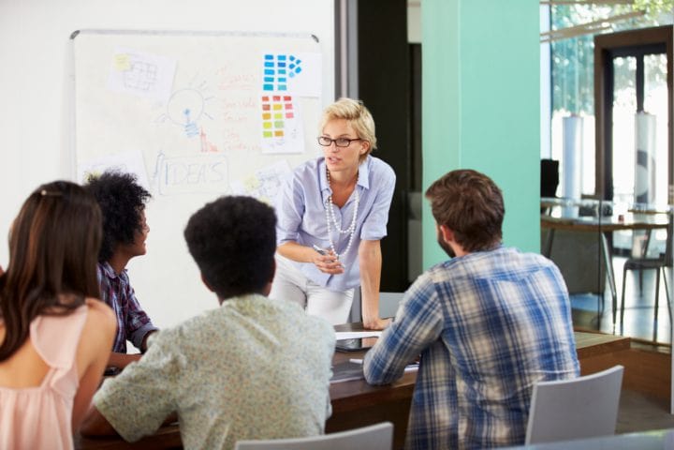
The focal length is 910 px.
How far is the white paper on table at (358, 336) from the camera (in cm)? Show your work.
Endpoints: (335, 336), (382, 332)
True size ≈ 15.3 cm
Size in the image = √((382 - 335)² + (336 - 332)²) = 47 px
Depth = focal length × true size / size in the image = 910 × 15.3 / 47 = 296.2 cm
